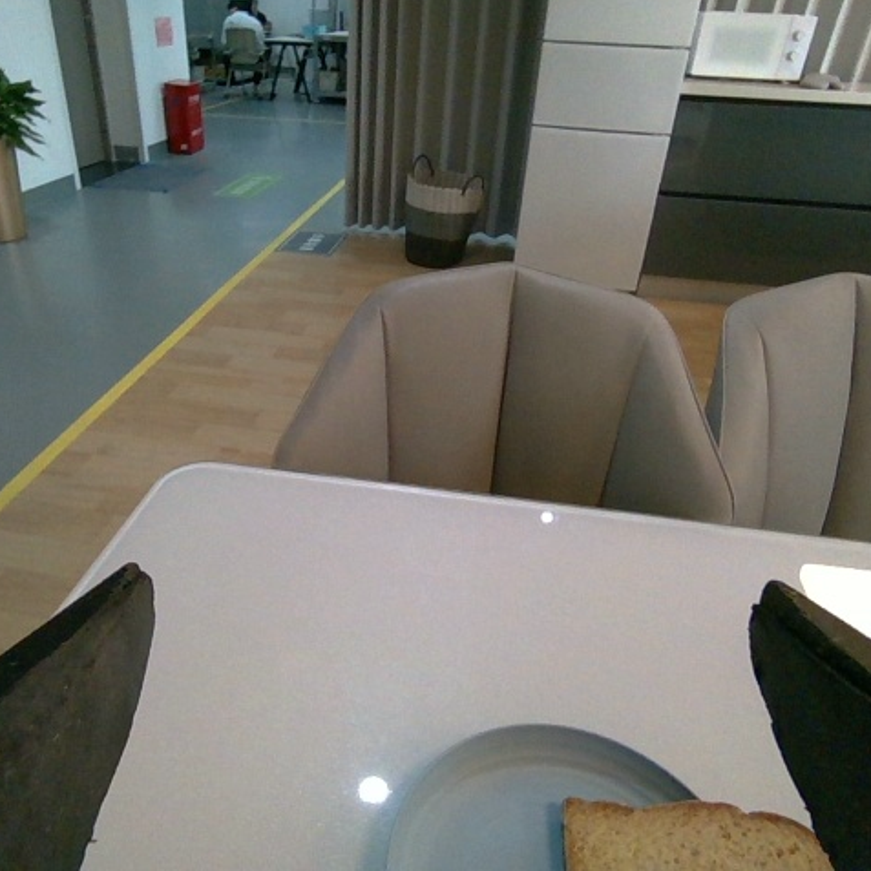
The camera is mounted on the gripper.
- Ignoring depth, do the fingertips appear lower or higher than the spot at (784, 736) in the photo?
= higher
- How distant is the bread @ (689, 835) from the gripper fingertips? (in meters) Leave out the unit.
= 0.383
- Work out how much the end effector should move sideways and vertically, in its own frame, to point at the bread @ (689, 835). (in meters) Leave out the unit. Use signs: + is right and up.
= [0.159, -0.312]
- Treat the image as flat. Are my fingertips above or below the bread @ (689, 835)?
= above
